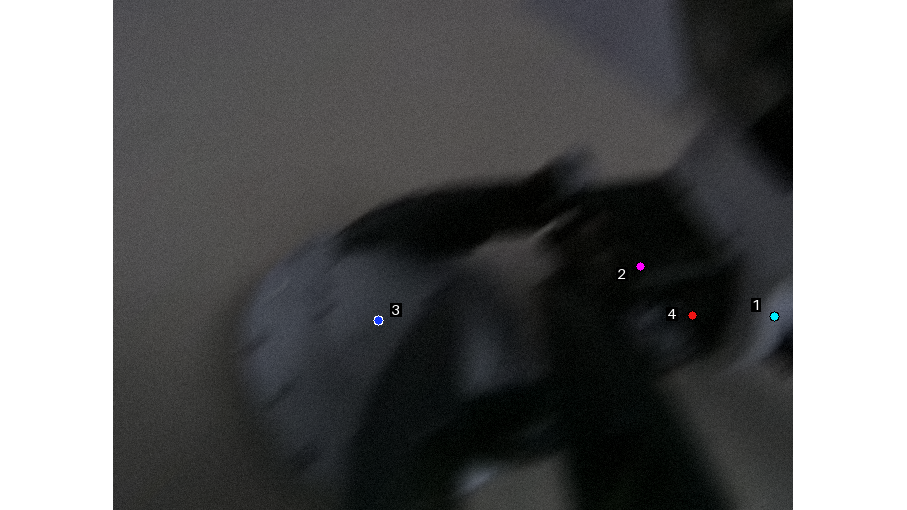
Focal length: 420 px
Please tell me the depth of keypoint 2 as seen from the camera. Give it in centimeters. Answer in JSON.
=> {"estimate_cm": 11.2}
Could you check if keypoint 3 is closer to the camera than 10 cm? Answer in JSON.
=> {"estimate": false}
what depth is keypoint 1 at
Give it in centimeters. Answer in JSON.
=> {"estimate_cm": 11.0}
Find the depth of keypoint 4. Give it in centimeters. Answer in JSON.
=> {"estimate_cm": 11.6}
